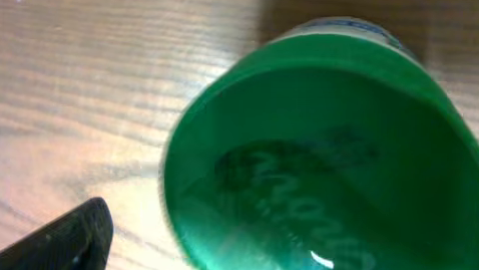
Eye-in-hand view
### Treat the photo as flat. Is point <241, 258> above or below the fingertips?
below

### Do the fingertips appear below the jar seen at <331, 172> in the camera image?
yes

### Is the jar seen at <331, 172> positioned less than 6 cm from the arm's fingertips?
yes

